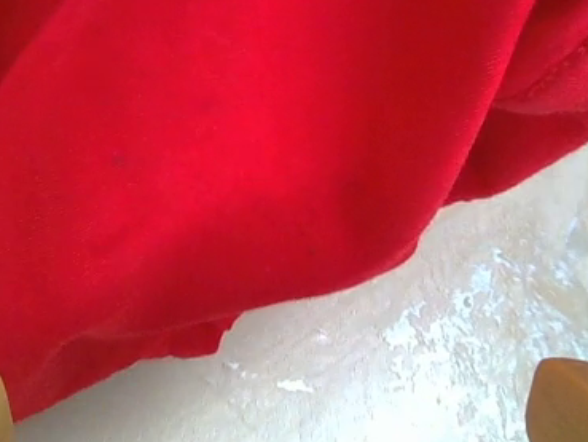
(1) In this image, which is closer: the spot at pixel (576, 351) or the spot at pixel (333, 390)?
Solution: spot at pixel (333, 390)
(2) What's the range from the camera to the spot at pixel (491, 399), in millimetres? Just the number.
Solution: 222
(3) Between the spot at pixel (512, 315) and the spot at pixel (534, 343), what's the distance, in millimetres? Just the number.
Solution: 13
